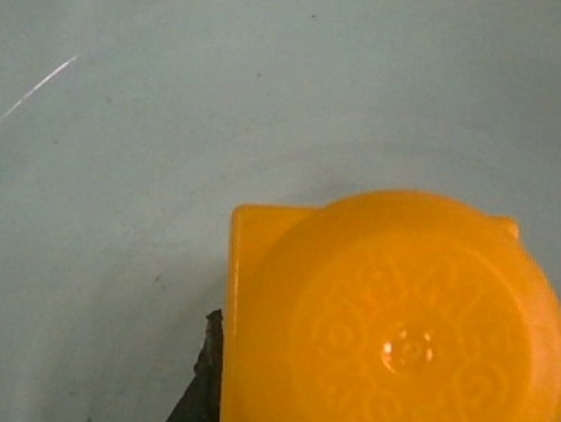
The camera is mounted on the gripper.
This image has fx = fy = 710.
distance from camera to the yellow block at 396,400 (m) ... 0.061
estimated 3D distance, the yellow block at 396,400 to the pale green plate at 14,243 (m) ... 0.072
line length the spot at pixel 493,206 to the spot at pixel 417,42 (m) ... 0.030
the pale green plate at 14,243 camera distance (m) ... 0.110
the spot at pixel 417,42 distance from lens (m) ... 0.118
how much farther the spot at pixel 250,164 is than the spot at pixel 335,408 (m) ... 0.052
